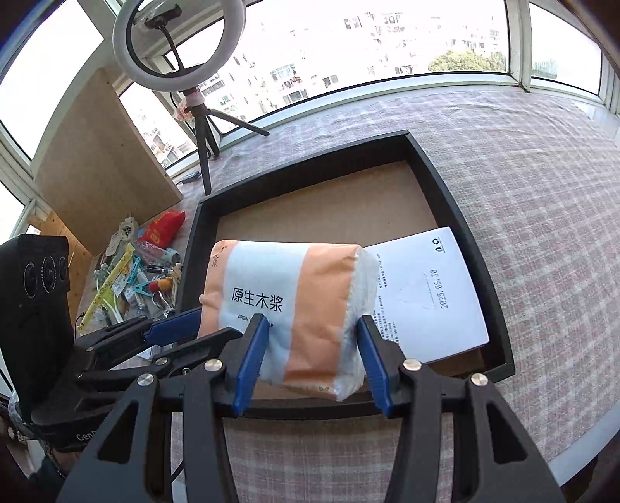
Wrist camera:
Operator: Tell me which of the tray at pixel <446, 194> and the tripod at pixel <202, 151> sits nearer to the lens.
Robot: tray
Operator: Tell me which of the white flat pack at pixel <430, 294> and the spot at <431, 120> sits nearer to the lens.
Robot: white flat pack at pixel <430, 294>
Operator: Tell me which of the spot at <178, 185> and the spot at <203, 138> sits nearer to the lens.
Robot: spot at <203, 138>
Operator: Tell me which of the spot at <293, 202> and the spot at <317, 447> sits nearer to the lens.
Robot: spot at <317, 447>
